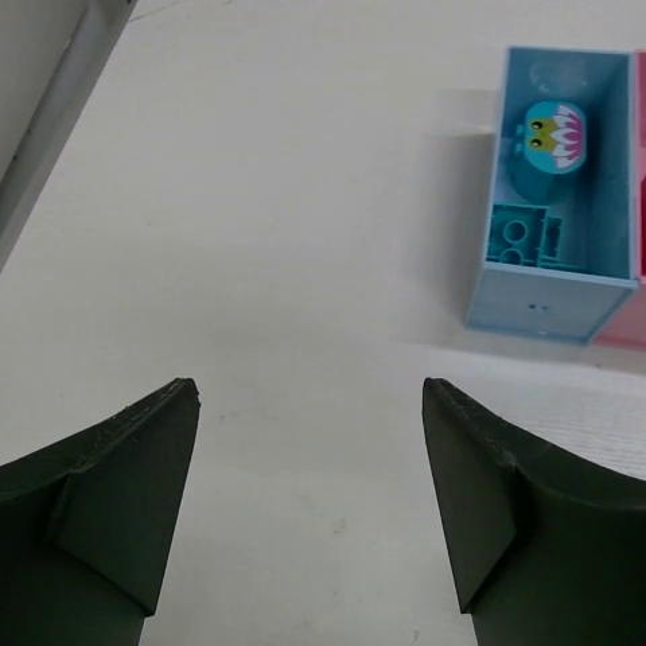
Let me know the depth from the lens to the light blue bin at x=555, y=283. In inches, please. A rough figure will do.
10in
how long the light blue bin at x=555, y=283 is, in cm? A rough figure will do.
18cm
